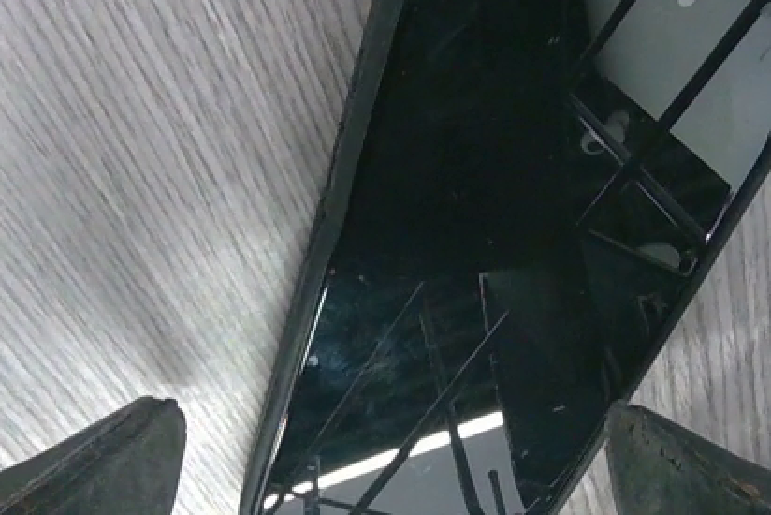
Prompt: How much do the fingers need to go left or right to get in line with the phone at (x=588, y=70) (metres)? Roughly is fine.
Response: Around 0.03 metres to the right.

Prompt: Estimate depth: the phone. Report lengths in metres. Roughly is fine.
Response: Roughly 0.12 metres.

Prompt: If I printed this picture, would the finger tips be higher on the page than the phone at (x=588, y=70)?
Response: No.

